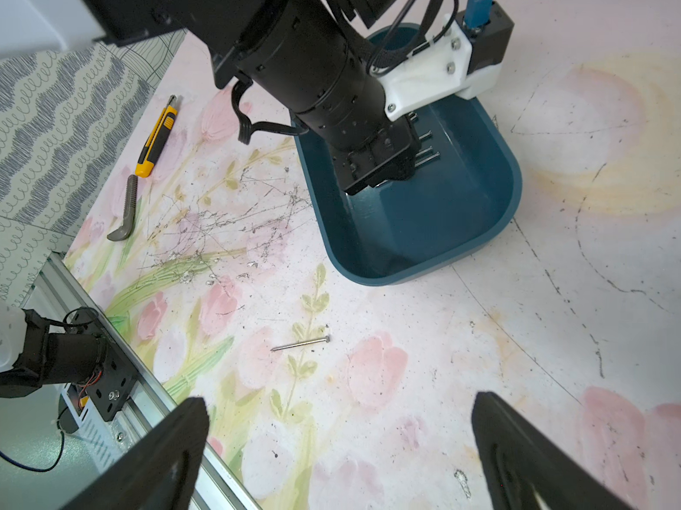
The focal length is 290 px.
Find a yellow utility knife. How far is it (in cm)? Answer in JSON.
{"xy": [157, 140], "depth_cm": 53.2}
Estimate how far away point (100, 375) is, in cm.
42.0
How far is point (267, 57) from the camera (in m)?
0.155
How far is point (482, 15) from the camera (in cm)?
18.7
